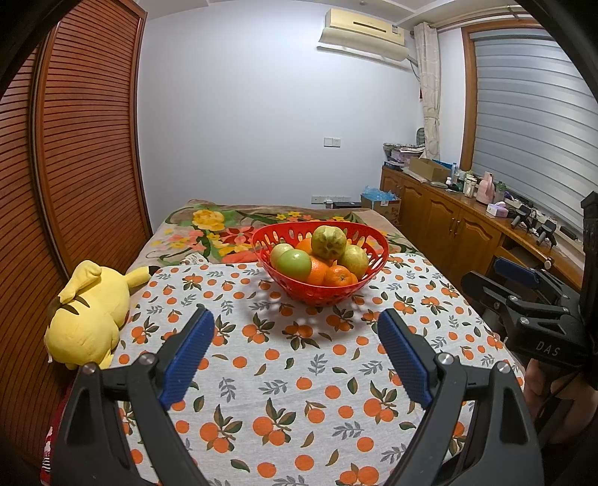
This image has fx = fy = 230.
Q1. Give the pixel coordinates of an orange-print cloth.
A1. (x=299, y=374)

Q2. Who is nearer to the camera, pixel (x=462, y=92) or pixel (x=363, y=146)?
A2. Between pixel (x=462, y=92) and pixel (x=363, y=146), the lens is nearest to pixel (x=462, y=92).

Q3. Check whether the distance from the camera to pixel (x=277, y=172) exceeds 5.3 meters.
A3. no

